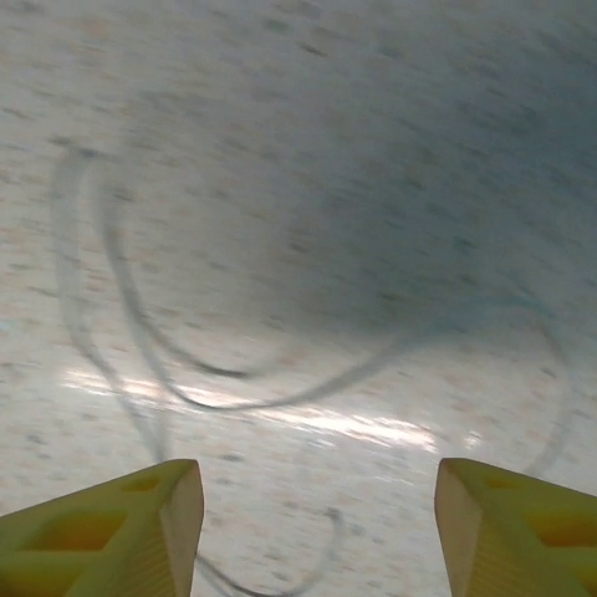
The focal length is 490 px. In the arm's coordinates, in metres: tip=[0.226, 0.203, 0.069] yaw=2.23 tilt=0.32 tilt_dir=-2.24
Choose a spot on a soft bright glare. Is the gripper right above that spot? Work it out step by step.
Soft bright glare: at (377, 429)
Where the gripper would land: (332, 386)
Error right in the image ≈ 0.014 m
Error up in the image ≈ -0.013 m
Image right, in the arm's axes = (cos(yaw), sin(yaw)) = (cos(2.23), sin(2.23)) = (-0.612, 0.790)
Image up, in the arm's axes = (-sin(yaw), cos(yaw)) = (-0.790, -0.612)
Move = error right × image right + error up × image up = 0.014 × (-0.612, 0.790) + (-0.013) × (-0.790, -0.612) = (0.002, 0.019) m
Target = tip + move = (0.226, 0.203) + (0.002, 0.019) = (0.228, 0.222) m
Length of the move = √(0.002² + 0.019²) = 0.019 m
Lined up (within 0.02 m)? 0.019 < 0.02, so yes
